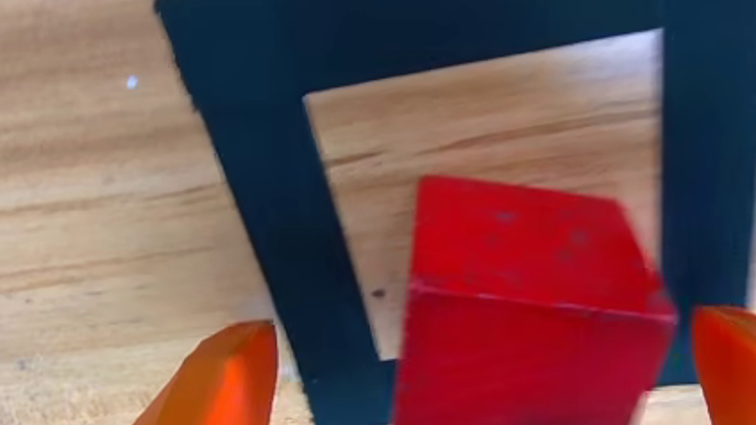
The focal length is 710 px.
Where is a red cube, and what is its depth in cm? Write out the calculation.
Location: (526, 336)
Edges: (404, 324), (665, 353)
Span in the image = sqrt((665 - 404)^2 + (353 - 324)^2) = 263 px
True span: about 4.0 cm
Depth = focal length * true span / span in the image = 710 * 4.0 / 263 = 10.8 cm
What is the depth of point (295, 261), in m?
0.146
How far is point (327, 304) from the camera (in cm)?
15.2
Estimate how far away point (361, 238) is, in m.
0.142
